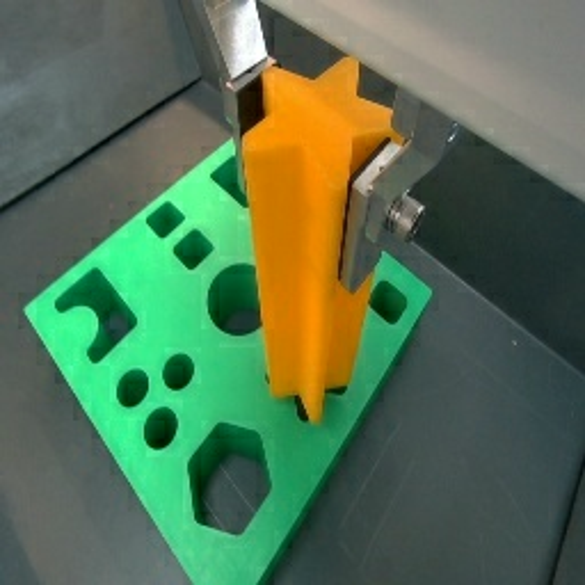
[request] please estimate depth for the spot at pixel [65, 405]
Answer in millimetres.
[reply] 292
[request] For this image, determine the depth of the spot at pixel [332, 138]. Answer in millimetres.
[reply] 119
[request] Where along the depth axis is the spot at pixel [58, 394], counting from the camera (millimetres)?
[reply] 296
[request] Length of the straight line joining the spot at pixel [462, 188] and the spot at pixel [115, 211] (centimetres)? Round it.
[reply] 35
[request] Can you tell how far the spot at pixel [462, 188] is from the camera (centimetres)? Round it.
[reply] 32
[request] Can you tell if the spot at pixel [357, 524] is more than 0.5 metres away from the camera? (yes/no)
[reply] No
